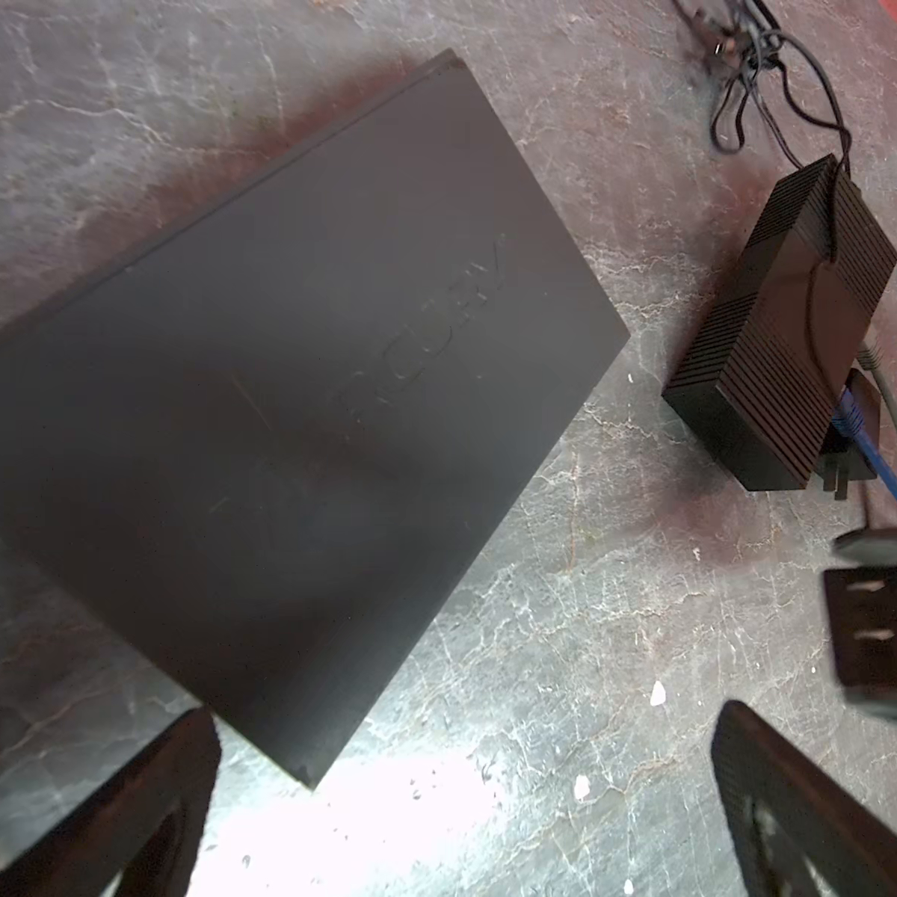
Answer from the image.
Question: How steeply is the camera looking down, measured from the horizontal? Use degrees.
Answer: 60

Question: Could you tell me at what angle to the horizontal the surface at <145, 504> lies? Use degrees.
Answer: 1

